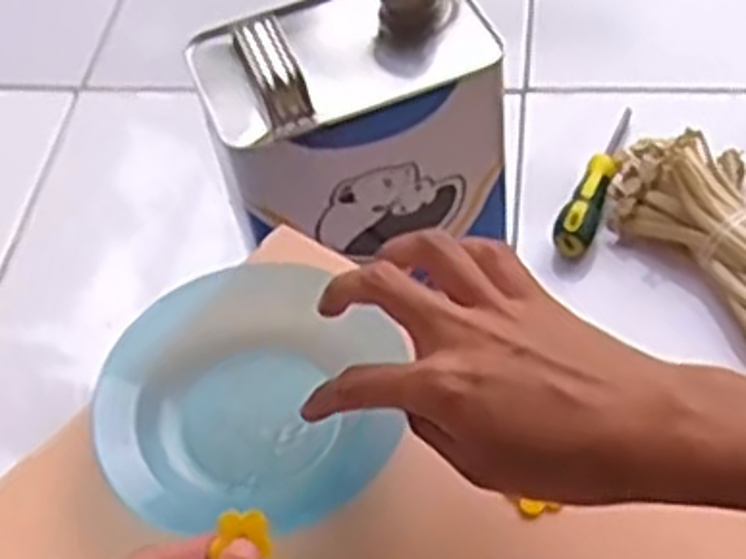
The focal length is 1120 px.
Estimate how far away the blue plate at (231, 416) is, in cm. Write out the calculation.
Edge pixels: (90, 416), (404, 418)
Real span across the line of sight: about 13.4 cm
Apparent span = sqrt((404 - 90)^2 + (418 - 416)^2) = 314 px
Depth = focal length * real span / apparent span = 1120 * 13.4 / 314 = 47.8 cm
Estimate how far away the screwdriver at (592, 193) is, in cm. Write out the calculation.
Edge pixels: (628, 107), (564, 259)
Real span across the line of sight: about 12.7 cm
Apparent span = sqrt((628 - 564)^2 + (259 - 107)^2) = 165 px
Depth = focal length * real span / apparent span = 1120 * 12.7 / 165 = 86.2 cm
